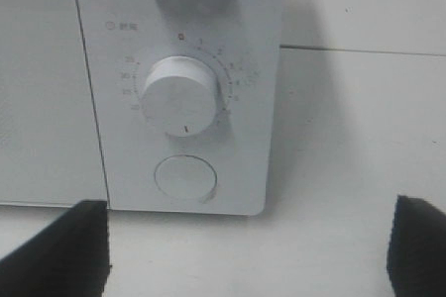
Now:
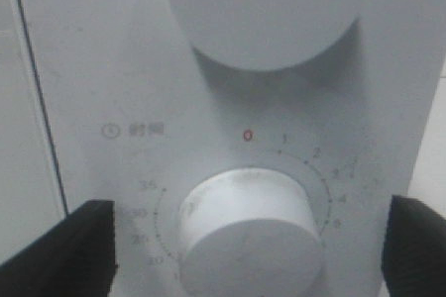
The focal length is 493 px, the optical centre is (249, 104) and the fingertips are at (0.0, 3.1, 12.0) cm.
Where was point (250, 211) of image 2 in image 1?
[175, 72]
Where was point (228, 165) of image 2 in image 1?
[171, 53]
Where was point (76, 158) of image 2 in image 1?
[93, 38]
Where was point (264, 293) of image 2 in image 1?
[186, 124]
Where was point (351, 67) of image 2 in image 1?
[233, 5]
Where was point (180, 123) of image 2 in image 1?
[145, 25]
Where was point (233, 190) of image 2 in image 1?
[170, 64]
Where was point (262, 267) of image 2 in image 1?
[183, 107]
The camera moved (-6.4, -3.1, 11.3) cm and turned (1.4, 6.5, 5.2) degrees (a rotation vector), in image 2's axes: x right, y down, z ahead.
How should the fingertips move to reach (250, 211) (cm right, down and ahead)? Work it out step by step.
Same point in image 1: (175, 72)
Lens distortion: small
With the camera's turn undone = (175, 72) rotated by (-1.4, -6.5, -5.2) degrees = (115, 93)
Disparity in x = 115 - 250 = -135 px
Pixels from centre = 115 - 249 = -134 px
Depth = (focal length * move right - pixels from centre * move ahead) / disparity = (493 * (-6.4) - (-134) * 11.3) / (-135) = (-3155.2 - (-1514.2)) / (-135) = -1641 / (-135) = 12.2 cm
Right of the camera = (x - centre x) * depth / focal length = (250 - 249) * 12.2 / 493 = 0.0 cm
Down from the camera = (y - centre y) * depth / focal length = (211 - 104) * 12.2 / 493 = 2.6 cm
From the fingertips = (right, down, depth) - fingertips = (0.0, 2.6, 12.2) - (0.0, 3.1, 12.0) = (0.0, -0.5, 0.2) cm
Between the fingers? yes
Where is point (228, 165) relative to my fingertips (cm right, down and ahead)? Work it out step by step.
Same point in image 1: (171, 53)
Lens distortion: small
With the camera's turn undone = (171, 53) rotated by (-1.4, -6.5, -5.2) degrees = (109, 74)
Disparity in x = 109 - 228 = -119 px
Pixels from centre = 109 - 249 = -140 px
Depth = (focal length * move right - pixels from centre * move ahead) / disparity = (493 * (-6.4) - (-140) * 11.3) / (-119) = (-3155.2 - (-1582)) / (-119) = -1573.2 / (-119) = 13.2 cm
Right of the camera = (x - centre x) * depth / focal length = (228 - 249) * 13.2 / 493 = -0.6 cm
Down from the camera = (y - centre y) * depth / focal length = (165 - 104) * 13.2 / 493 = 1.6 cm
From the fingertips = (right, down, depth) - fingertips = (-0.6, 1.6, 13.2) - (0.0, 3.1, 12.0) = (-0.6, -1.5, 1.2) cm
Between the fingers? no
